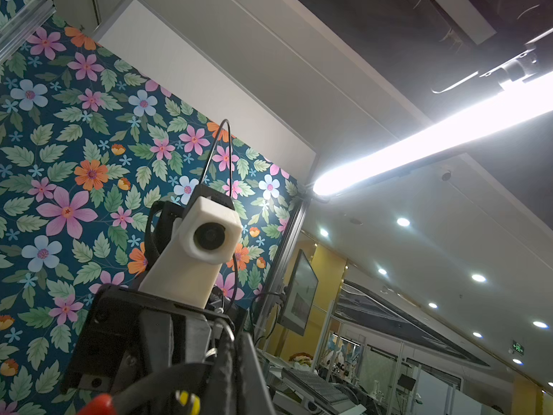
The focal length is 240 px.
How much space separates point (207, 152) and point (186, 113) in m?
0.146

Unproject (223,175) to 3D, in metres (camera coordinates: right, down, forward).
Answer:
(-0.191, -0.104, 0.816)

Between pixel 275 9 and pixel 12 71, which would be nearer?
pixel 12 71

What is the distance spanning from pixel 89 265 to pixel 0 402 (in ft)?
1.100

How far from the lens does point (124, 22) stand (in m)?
0.795

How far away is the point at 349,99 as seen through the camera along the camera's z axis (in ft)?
6.086

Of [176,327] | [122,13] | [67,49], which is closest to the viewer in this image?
[176,327]

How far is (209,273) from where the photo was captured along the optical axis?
17.3 cm

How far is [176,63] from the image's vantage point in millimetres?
874

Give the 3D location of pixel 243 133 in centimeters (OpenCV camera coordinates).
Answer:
(-14.6, -28.4, 98.4)

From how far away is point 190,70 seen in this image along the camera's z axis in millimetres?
898

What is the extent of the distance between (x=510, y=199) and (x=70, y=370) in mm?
2979

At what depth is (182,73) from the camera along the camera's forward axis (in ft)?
2.891

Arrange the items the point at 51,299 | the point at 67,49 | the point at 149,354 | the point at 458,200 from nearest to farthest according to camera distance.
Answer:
1. the point at 149,354
2. the point at 51,299
3. the point at 67,49
4. the point at 458,200

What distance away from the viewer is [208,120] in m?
0.823

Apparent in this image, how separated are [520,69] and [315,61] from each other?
1501mm

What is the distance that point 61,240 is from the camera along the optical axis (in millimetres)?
566

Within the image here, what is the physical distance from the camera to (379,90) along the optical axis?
1757 millimetres

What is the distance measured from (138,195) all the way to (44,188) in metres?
0.238

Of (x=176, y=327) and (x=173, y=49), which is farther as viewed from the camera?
(x=173, y=49)

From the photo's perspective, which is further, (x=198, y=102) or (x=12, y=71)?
(x=198, y=102)

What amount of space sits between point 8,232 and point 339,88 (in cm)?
191.0

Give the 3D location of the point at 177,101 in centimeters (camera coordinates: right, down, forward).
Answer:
(-34.3, -33.7, 78.2)
